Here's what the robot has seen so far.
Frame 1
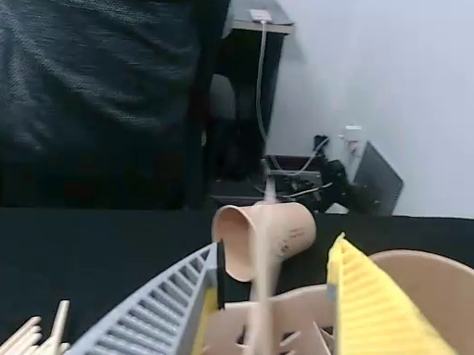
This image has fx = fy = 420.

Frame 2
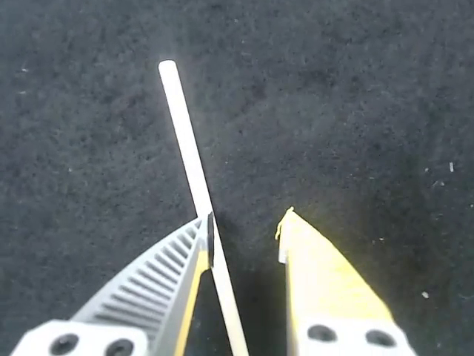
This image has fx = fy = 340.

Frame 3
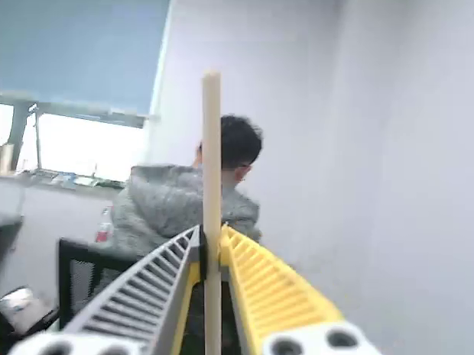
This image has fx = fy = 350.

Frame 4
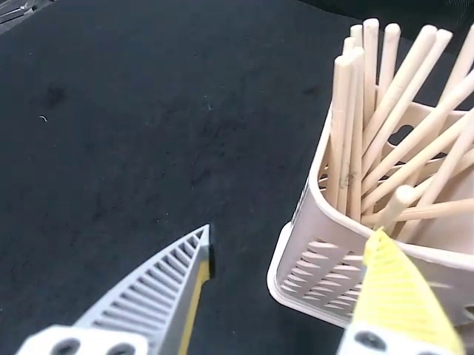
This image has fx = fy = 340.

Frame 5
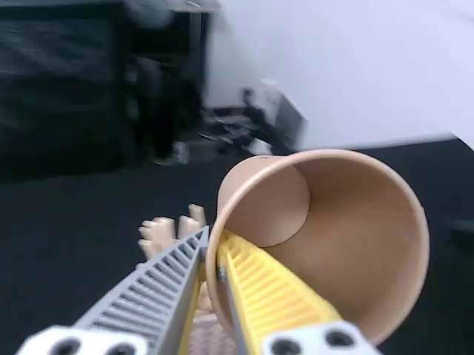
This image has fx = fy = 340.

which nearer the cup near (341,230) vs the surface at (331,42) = cup near (341,230)
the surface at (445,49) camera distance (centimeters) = 73.7
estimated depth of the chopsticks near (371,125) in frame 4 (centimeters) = 18.6
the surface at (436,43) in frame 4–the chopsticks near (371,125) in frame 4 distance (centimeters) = 5.0
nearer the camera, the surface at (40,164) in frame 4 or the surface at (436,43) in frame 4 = surface at (436,43) in frame 4
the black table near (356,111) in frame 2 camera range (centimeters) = 12.7
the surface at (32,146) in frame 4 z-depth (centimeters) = 36.9
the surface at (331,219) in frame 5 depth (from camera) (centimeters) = 17.1
